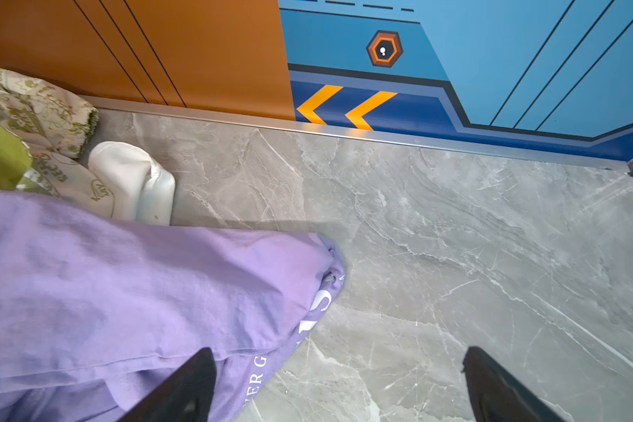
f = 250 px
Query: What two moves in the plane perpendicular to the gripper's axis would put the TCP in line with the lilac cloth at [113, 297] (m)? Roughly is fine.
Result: left: 0.19 metres, down: 0.07 metres
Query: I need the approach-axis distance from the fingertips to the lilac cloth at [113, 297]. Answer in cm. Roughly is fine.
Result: 10 centimetres
